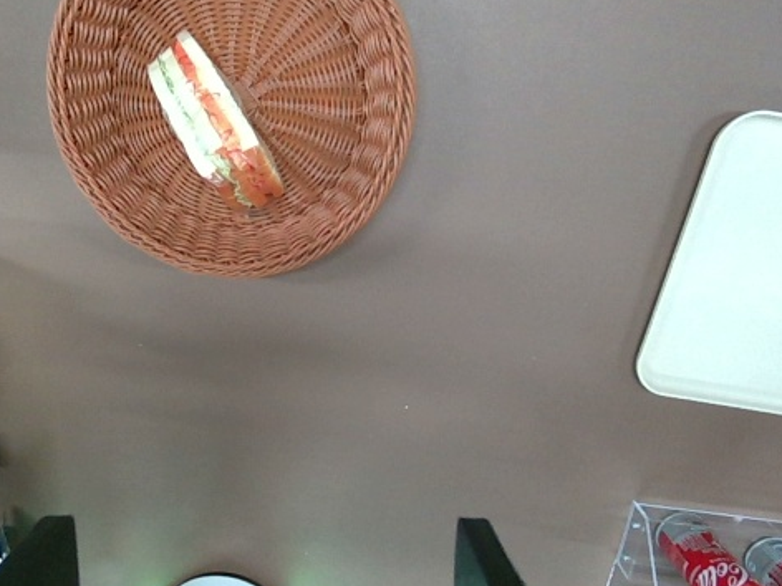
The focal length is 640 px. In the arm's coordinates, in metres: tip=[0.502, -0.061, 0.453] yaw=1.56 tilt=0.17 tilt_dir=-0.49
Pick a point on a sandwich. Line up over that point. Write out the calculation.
Sandwich: at (227, 154)
Going straight down, the gripper lands at: (339, 235)
Error right in the picture ≈ -0.074 m
Error up in the picture ≈ 0.072 m
Picture right, in the arm's axes = (cos(yaw), sin(yaw)) = (cos(1.56), sin(1.56)) = (0.011, 1.000)
Picture up, in the arm's axes = (-sin(yaw), cos(yaw)) = (-1.000, 0.011)
Move = error right · picture right + error up · picture up = -0.074 · (0.011, 1.000) + 0.072 · (-1.000, 0.011) = (-0.073, -0.073) m
New position = tip + move = (0.502, -0.061) + (-0.073, -0.073) = (0.429, -0.134) m
Distance to move = √((-0.073)² + (-0.073)²) = 0.103 m
Already lined up (within 0.02 m)? 0.103 ≥ 0.02, so no
